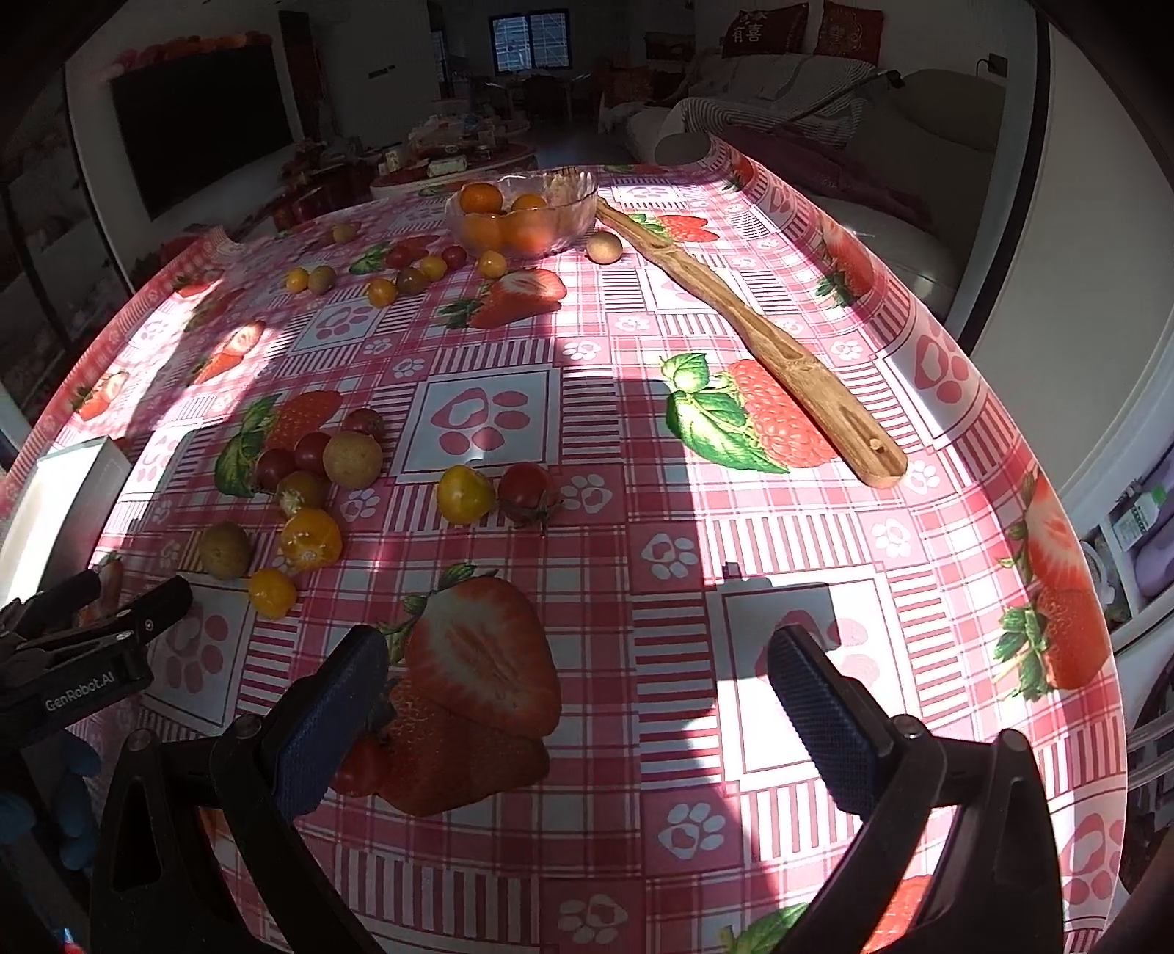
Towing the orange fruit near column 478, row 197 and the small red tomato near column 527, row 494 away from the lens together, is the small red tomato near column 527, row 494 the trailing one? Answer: yes
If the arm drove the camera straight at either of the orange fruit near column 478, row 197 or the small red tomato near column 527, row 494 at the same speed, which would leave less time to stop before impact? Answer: the small red tomato
